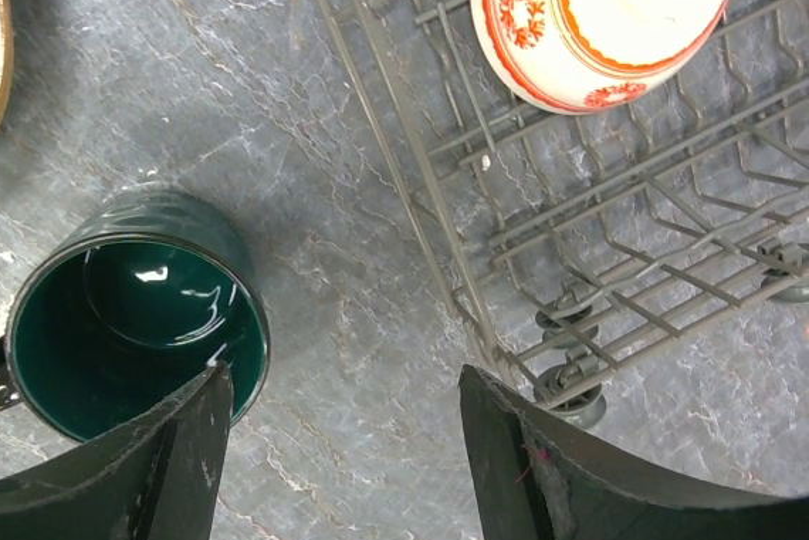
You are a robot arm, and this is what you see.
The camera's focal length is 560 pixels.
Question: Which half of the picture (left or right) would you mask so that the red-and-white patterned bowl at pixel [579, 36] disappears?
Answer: right

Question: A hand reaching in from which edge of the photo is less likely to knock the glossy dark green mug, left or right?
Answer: right

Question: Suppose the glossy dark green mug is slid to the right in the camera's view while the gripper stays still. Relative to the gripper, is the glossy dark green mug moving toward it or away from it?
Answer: toward it

